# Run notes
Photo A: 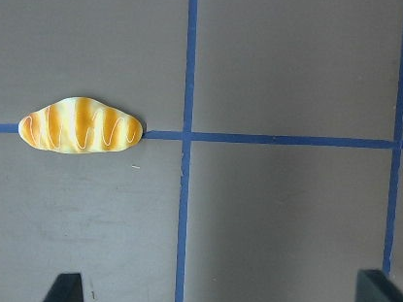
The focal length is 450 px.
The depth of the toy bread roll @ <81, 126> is forty-seven centimetres.
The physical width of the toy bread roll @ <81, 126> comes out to six centimetres.
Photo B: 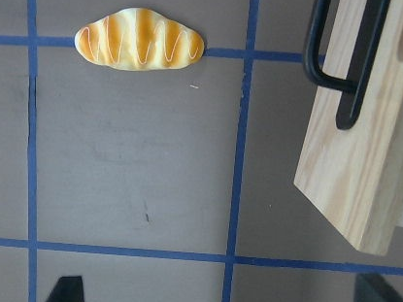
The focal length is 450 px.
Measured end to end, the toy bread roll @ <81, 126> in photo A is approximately thirteen centimetres.
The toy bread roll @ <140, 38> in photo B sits forty-four centimetres from the camera.
